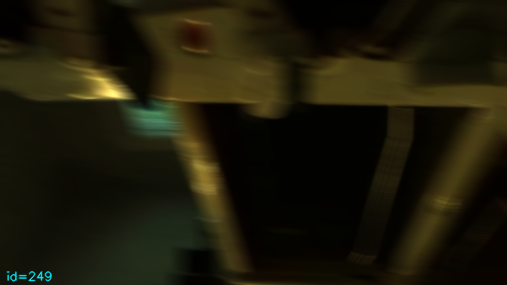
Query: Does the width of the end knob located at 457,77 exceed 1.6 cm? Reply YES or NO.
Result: YES
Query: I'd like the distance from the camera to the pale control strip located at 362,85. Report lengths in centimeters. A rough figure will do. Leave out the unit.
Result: 20
